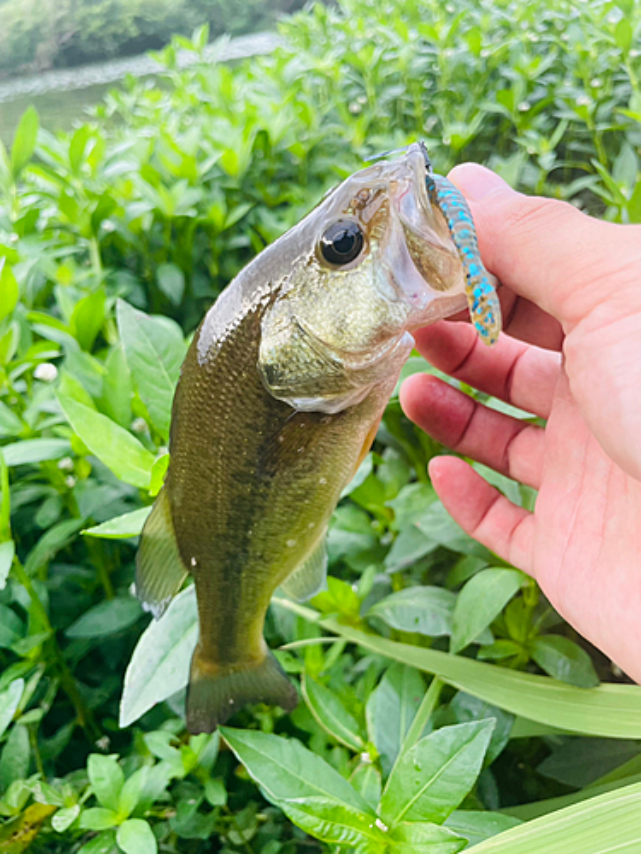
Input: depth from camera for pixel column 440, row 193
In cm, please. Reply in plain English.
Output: In this image, the depth of pixel column 440, row 193 is roughly 30.0 centimetres.
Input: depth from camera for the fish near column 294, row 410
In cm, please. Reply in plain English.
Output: In this image, the depth of the fish near column 294, row 410 is roughly 33.8 centimetres.
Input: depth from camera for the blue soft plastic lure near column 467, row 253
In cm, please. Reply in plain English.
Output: In this image, the depth of the blue soft plastic lure near column 467, row 253 is roughly 28.5 centimetres.
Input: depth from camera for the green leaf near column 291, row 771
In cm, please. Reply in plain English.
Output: In this image, the depth of the green leaf near column 291, row 771 is roughly 34.3 centimetres.
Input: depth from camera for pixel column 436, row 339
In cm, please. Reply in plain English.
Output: In this image, the depth of pixel column 436, row 339 is roughly 42.6 centimetres.
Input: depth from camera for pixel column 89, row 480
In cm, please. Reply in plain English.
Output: In this image, the depth of pixel column 89, row 480 is roughly 44.4 centimetres.
